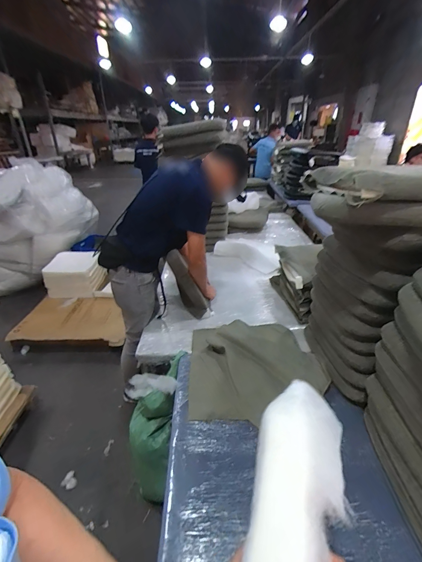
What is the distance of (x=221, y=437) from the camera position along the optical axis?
0.864 metres

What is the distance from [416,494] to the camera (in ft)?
2.138

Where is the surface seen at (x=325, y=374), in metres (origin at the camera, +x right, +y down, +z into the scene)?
(0.433, 0.355, 1.057)

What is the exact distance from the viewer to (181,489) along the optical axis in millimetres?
744

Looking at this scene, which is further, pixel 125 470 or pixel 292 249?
pixel 292 249

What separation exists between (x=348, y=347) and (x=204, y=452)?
1.838 feet

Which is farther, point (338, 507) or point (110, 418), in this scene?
point (110, 418)

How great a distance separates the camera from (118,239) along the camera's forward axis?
130.1cm

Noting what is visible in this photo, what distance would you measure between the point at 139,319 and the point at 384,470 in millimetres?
1061

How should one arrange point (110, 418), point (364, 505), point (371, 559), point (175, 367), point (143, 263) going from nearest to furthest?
point (371, 559) → point (364, 505) → point (175, 367) → point (143, 263) → point (110, 418)

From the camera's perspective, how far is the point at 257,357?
109.4cm

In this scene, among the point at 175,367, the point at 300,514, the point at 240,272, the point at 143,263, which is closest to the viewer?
the point at 300,514

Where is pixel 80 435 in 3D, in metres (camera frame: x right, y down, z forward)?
(-0.713, 0.847, 1.525)

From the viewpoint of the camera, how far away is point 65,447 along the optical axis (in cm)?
146.6

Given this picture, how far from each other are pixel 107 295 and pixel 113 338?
0.638 metres

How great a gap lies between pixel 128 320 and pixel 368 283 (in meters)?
1.008

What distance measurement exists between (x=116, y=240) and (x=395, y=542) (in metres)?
1.342

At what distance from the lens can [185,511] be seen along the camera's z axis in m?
0.701

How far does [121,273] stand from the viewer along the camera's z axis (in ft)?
4.207

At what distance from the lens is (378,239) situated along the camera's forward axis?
74.7cm

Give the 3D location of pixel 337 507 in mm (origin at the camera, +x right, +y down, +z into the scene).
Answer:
(181, 324, 399)

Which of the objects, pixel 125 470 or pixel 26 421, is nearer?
pixel 125 470

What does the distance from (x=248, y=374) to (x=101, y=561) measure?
789mm
